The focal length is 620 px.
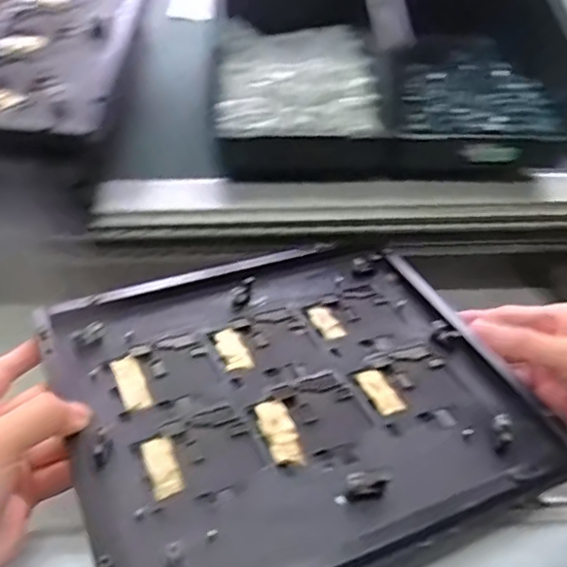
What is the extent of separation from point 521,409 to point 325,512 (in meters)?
0.143

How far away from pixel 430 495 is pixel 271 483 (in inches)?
3.29

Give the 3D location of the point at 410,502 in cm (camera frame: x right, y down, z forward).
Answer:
(6.6, 11.4, 32.9)

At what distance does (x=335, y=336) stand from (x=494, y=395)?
0.353 feet

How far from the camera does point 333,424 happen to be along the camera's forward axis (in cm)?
37.3

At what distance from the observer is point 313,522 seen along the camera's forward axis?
0.318 m

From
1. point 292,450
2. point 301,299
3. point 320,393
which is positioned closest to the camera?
point 292,450

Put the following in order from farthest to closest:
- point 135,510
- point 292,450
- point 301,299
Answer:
point 301,299
point 292,450
point 135,510

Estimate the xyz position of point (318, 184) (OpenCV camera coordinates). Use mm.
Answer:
(31, -88, 550)

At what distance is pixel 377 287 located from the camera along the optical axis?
1.551 ft

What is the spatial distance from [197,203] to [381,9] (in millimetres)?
226

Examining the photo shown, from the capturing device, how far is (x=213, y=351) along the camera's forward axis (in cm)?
40.6

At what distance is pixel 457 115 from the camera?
0.548 m

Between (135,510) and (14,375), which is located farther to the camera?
(14,375)

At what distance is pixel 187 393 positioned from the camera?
1.243 feet

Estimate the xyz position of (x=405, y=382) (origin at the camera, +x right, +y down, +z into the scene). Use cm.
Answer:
(7.8, 6.4, 40.5)

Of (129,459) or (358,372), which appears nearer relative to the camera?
(129,459)

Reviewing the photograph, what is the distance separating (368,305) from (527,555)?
0.605ft

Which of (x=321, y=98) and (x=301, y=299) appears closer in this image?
(x=301, y=299)

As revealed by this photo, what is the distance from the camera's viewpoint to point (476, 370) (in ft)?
1.343

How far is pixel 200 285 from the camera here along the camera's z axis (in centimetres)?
45.1

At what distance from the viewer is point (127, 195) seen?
52.8 centimetres

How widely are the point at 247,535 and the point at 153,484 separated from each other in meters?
0.057
